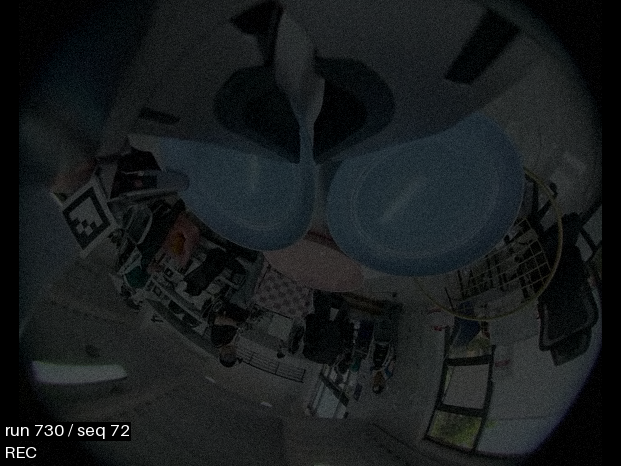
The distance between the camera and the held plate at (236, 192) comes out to 18.2 centimeters.
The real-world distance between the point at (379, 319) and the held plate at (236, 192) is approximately 255.2 centimeters.
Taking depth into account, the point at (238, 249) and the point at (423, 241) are 219.6 centimeters apart.
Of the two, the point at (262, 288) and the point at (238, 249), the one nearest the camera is the point at (262, 288).
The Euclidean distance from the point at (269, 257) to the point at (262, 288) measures 131.9 centimeters.
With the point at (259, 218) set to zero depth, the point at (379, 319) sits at 163.5 centimeters.
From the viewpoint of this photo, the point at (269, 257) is 35.3 centimeters away.
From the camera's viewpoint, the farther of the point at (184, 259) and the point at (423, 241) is the point at (184, 259).
